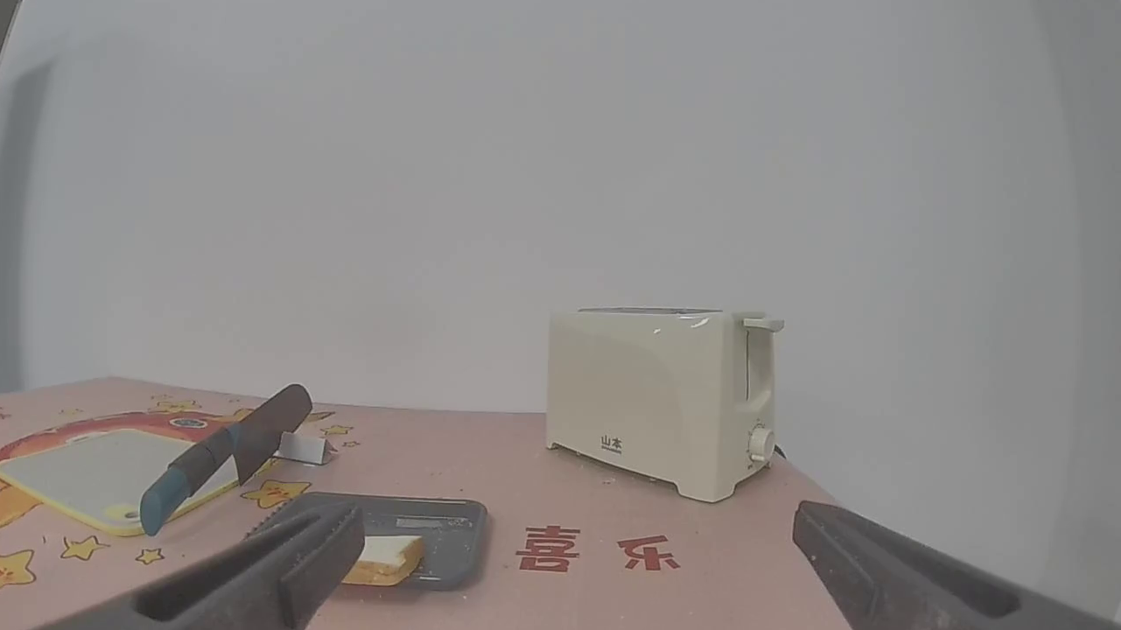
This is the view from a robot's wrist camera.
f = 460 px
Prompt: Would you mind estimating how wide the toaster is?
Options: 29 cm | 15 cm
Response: 15 cm

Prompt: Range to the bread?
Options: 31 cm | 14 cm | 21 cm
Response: 21 cm

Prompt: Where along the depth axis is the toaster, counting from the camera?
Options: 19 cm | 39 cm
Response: 39 cm

